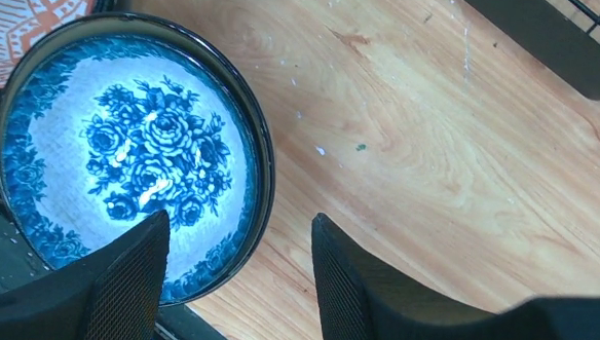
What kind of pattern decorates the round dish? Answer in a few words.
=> Flowers and leaves
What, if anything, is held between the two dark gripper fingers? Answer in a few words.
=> Nothing
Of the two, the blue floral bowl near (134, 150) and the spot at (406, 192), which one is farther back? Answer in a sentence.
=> Between the blue floral bowl near (134, 150) and the spot at (406, 192), the more distant from the lens is the spot at (406, 192).
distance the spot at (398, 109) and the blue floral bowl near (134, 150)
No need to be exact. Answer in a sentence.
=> The real-world distance between the spot at (398, 109) and the blue floral bowl near (134, 150) is approximately 16 cm.
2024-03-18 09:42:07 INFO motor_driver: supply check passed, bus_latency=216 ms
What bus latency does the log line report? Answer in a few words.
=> 216 ms
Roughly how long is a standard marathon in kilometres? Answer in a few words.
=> About 42 kilometres
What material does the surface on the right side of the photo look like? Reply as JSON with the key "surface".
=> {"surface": "wood"}
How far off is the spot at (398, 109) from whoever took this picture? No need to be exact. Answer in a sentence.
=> The distance from the camera to the spot at (398, 109) is 28 cm.
